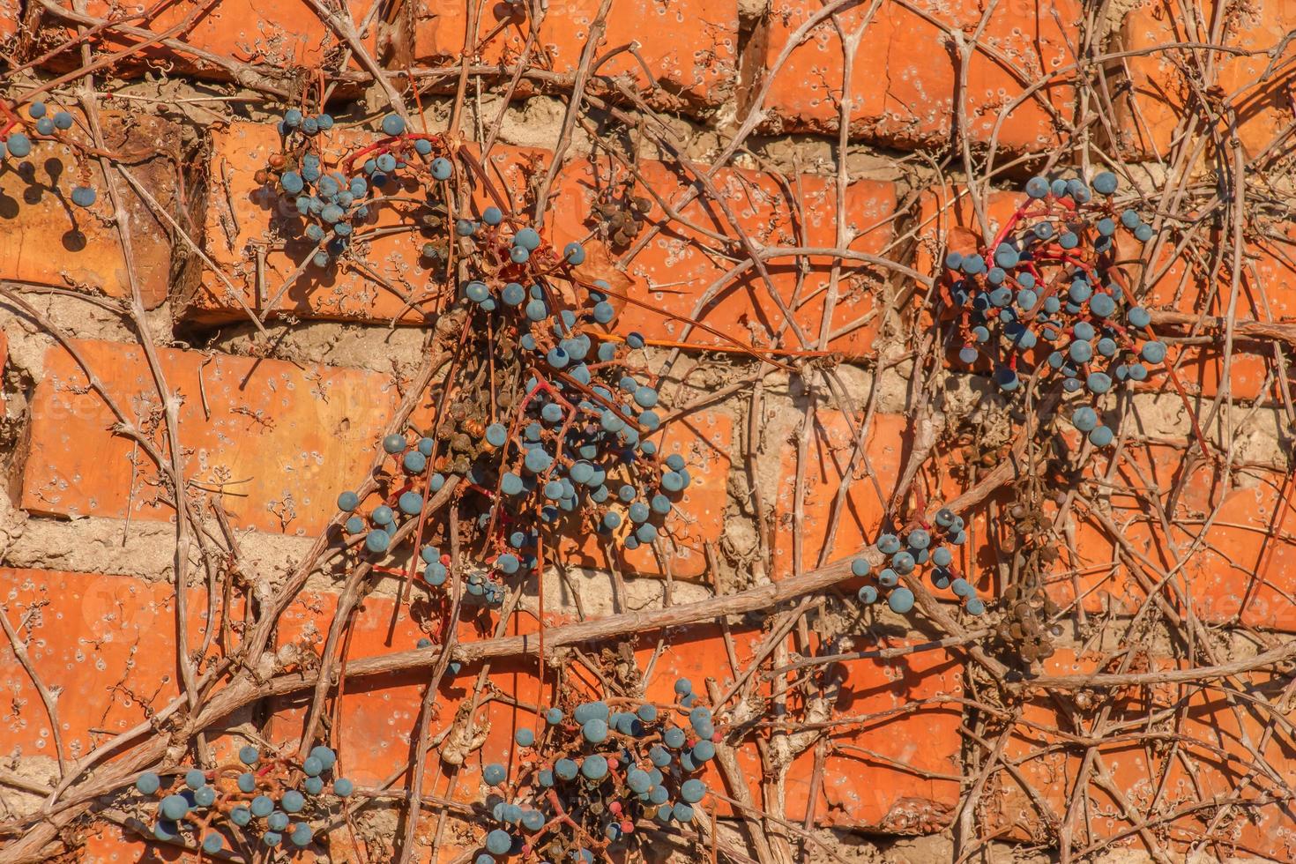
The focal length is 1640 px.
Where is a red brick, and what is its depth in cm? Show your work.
Position in the image: (684, 656)
Edge pixels: (286, 703), (959, 744)
Span in the image = √((959 - 286)² + (744 - 703)²) = 674 px
Actual span ≈ 25.1 cm
Depth = focal length × actual span / span in the image = 1640 × 25.1 / 674 = 61.1 cm
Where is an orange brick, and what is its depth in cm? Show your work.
Position in the image: (218, 434)
Edge pixels: (32, 436), (381, 429)
Span in the image = √((381 - 32)² + (436 - 429)²) = 349 px
Actual span ≈ 12.5 cm
Depth = focal length × actual span / span in the image = 1640 × 12.5 / 349 = 58.7 cm
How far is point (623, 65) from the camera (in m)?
0.613
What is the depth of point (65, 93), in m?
0.587
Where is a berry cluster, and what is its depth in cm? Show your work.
Position in the image: (525, 416)
Edge pixels: (498, 602), (525, 226)
Span in the image = √((525 - 498)² + (602 - 226)²) = 377 px
Actual span ≈ 13.6 cm
Depth = focal length × actual span / span in the image = 1640 × 13.6 / 377 = 59.2 cm
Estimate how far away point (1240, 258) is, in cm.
64.0
